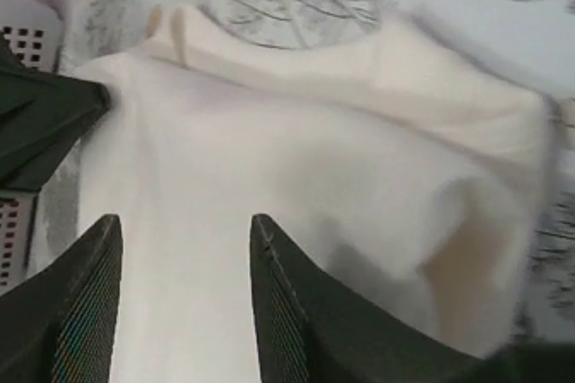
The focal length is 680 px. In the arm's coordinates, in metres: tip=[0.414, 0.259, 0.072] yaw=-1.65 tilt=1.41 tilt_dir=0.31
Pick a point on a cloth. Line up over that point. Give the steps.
Cloth: at (392, 156)
Spot straight below the gripper: (321, 238)
Gap right in the picture ≈ 0.023 m
Gap up in the picture ≈ 0.016 m
Picture right, in the arm's axes = (cos(yaw), sin(yaw)) = (cos(-1.65), sin(-1.65)) = (-0.079, -0.997)
Picture up, in the arm's axes = (-sin(yaw), cos(yaw)) = (0.997, -0.079)
Move = gap right × picture right + gap up × picture up = 0.023 × (-0.079, -0.997) + 0.016 × (0.997, -0.079) = (0.014, -0.024) m
Goal = tip + move = (0.414, 0.259) + (0.014, -0.024) = (0.428, 0.235) m
Length of the move = √(0.014² + (-0.024)²) = 0.028 m
Already lined up (within 0.02 m)? 0.028 ≥ 0.02, so no
